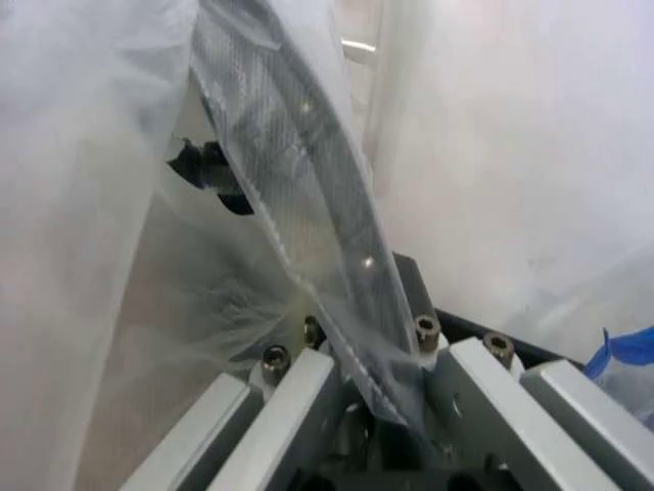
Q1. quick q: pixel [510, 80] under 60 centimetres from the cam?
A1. yes

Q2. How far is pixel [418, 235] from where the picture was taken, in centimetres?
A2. 46 centimetres

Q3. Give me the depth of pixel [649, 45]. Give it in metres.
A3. 0.28 metres

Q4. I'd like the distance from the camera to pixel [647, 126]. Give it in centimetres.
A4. 30 centimetres

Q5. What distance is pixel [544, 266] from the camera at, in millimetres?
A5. 403 millimetres

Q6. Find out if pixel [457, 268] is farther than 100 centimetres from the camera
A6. no

